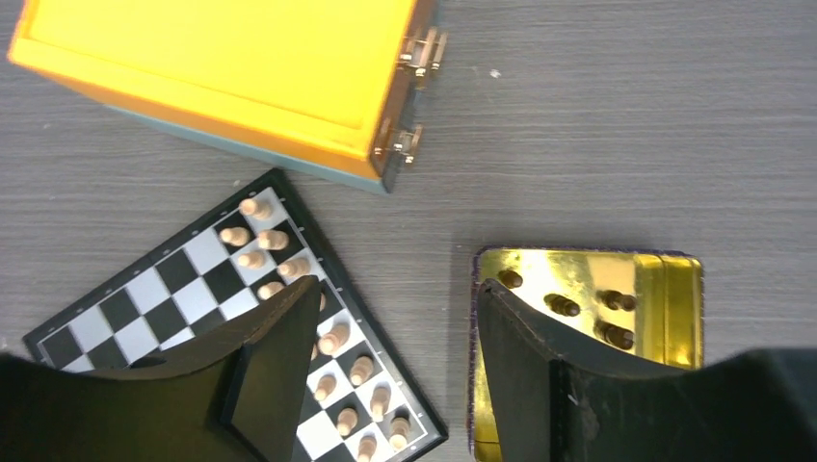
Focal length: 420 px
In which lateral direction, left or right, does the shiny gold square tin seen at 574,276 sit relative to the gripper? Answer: Right
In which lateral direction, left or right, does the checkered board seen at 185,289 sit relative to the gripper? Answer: Left
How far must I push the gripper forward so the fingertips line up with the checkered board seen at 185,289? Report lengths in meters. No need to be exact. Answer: 0.12 meters
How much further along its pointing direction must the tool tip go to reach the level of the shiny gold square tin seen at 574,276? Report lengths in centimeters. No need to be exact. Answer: 12 centimeters
